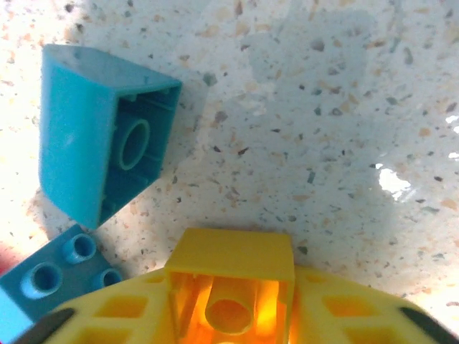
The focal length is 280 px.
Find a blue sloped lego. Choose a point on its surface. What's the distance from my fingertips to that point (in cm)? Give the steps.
Where the fingertips would meet: pixel (234, 279), depth ≈ 9.3 cm
Blue sloped lego: pixel (109, 107), depth ≈ 5.1 cm
Ahead = object depth - fingertip depth = 5.1 - 9.3 = -4.2 cm
Right of the fingertips ≈ -2.3 cm
Down from the fingertips ≈ -4.7 cm
Distance = √(ahead² + right² + down²) = √((-4.2)² + (-2.3)² + (-4.7)²) = 6.7 cm
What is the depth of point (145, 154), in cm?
8.1
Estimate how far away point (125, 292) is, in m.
0.071
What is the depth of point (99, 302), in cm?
6.7
